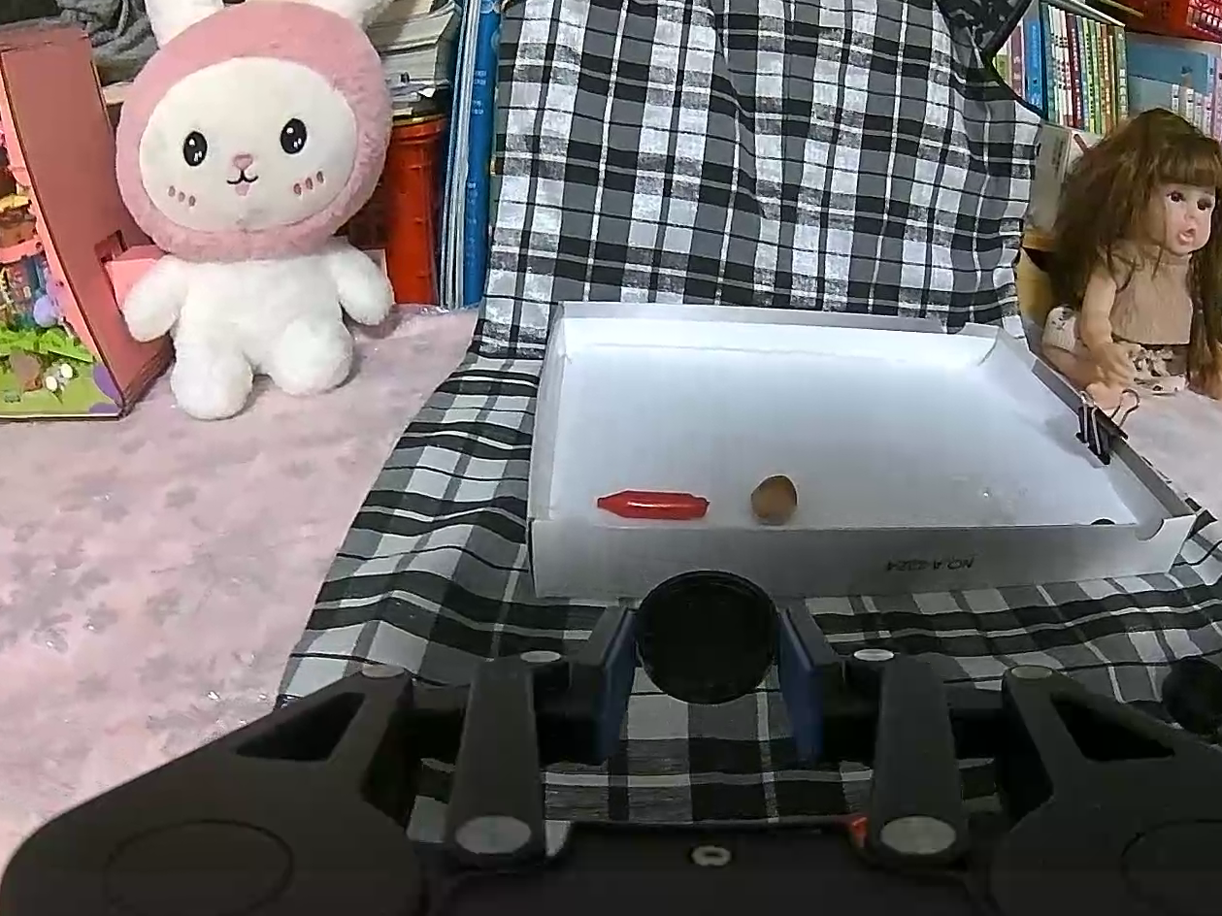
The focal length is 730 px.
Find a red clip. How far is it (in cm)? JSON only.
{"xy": [668, 502], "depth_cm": 30.7}
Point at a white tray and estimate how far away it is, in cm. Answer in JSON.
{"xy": [933, 454], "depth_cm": 38.0}
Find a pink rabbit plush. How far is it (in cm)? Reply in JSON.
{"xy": [253, 134], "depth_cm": 29.1}
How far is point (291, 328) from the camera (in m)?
0.370
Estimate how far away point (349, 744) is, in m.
0.070
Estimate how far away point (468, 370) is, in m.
0.409
